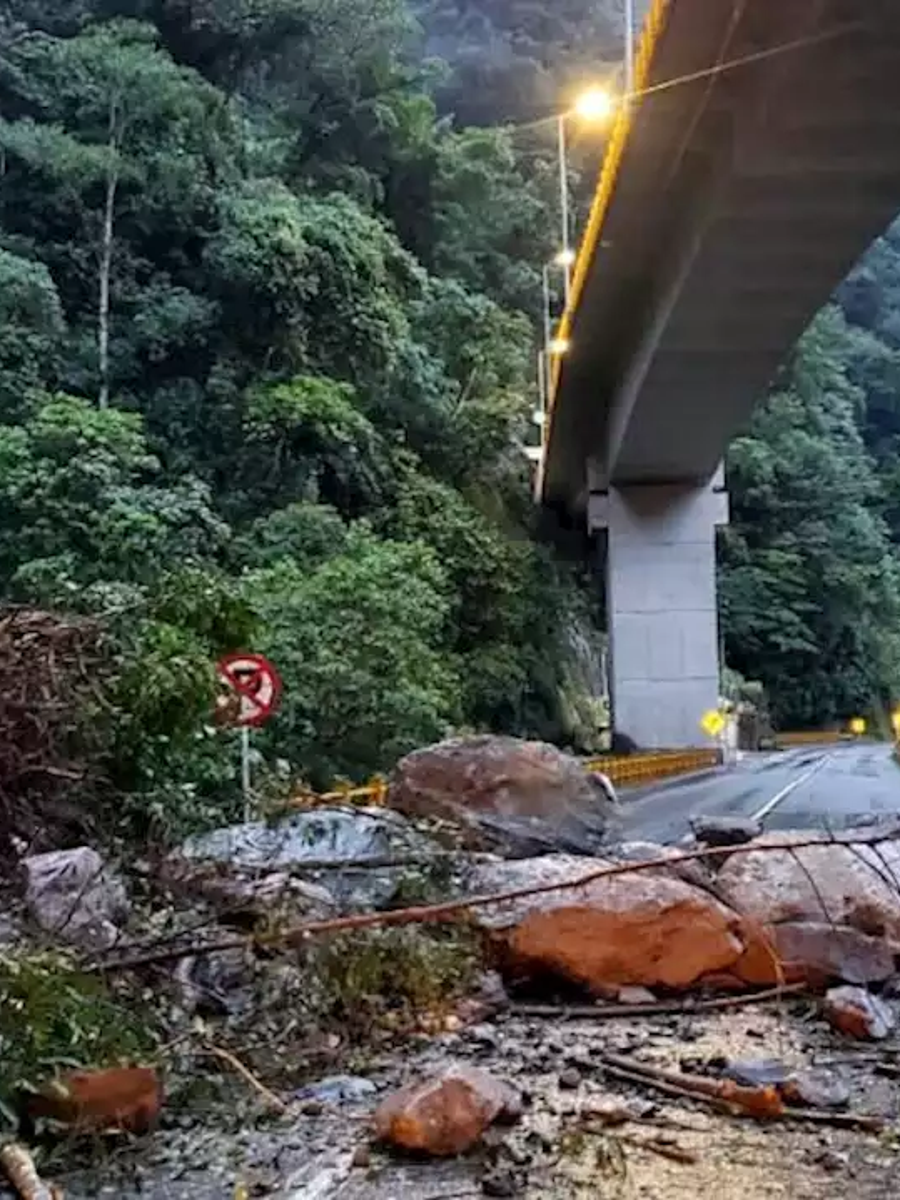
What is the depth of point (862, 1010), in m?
6.223
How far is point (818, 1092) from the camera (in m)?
5.254
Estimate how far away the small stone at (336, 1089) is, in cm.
539.5
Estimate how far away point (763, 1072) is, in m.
5.453
